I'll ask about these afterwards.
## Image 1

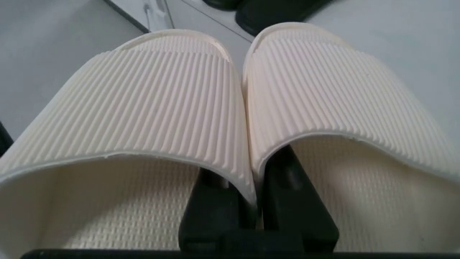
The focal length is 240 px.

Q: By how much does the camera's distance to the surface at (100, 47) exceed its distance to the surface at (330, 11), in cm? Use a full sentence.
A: Along the viewing axis, the surface at (100, 47) lies beyond the surface at (330, 11) by 113.1 centimetres.
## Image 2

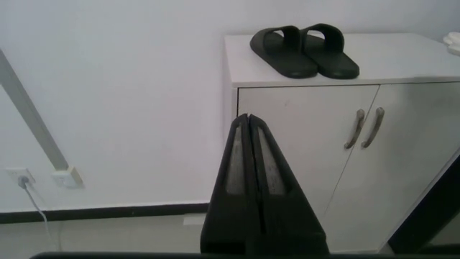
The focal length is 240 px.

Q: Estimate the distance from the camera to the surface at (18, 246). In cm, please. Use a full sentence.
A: The camera depth at the surface at (18, 246) is 97.4 centimetres.
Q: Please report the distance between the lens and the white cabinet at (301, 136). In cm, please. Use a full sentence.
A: The white cabinet at (301, 136) is at a depth of 50.6 centimetres.
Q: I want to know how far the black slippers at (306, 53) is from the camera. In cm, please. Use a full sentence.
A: From the lens, the black slippers at (306, 53) are about 50.0 centimetres away.
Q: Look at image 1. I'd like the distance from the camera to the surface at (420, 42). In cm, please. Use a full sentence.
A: The camera is separated from the surface at (420, 42) by 31.8 centimetres.
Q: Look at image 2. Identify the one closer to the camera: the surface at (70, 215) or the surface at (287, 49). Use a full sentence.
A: Between the surface at (70, 215) and the surface at (287, 49), the one more in the foreground is the surface at (287, 49).
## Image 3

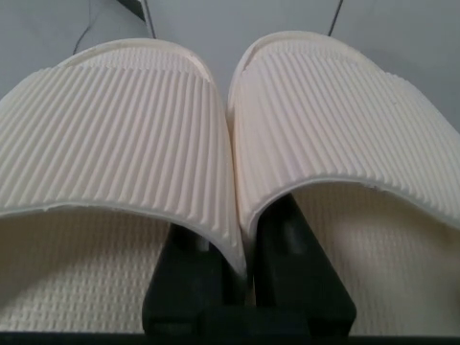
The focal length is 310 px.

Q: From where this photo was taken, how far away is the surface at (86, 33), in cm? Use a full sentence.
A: Along the camera's viewing axis, the surface at (86, 33) is 108.4 centimetres out.
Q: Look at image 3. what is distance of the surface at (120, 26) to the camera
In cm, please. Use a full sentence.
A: The estimated depth of the surface at (120, 26) from the camera is 108.4 centimetres.
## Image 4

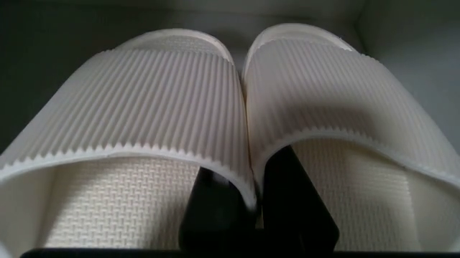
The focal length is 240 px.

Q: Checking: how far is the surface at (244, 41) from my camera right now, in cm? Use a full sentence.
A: Relative to the camera, the surface at (244, 41) sits at a depth of 25.2 centimetres.
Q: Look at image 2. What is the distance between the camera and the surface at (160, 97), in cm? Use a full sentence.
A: From where the picture was taken, the surface at (160, 97) is about 76.1 centimetres away.
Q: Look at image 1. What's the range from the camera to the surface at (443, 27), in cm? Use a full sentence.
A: The distance from the camera to the surface at (443, 27) is 33.0 centimetres.
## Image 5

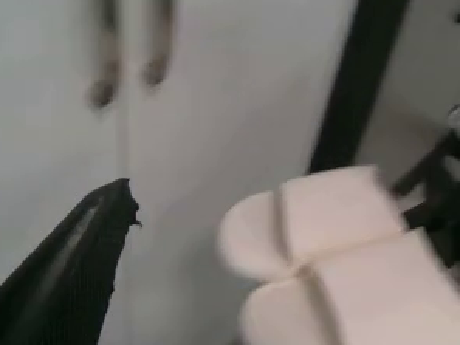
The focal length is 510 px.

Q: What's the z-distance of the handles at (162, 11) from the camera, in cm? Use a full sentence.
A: The handles at (162, 11) sit 35.6 centimetres from the camera.
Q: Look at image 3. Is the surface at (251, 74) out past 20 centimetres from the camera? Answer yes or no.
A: No.
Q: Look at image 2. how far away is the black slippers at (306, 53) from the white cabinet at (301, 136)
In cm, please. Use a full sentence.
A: In the real scene, the white cabinet at (301, 136) and the black slippers at (306, 53) are separated by 18.2 centimetres, point to point.
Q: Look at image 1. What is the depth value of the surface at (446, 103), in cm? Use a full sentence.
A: The z-distance from the camera to the surface at (446, 103) is 27.3 centimetres.
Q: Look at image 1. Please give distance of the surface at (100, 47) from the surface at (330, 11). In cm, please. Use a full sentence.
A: The surface at (330, 11) lies at a distance from the surface at (100, 47) of about 152.7 centimetres.
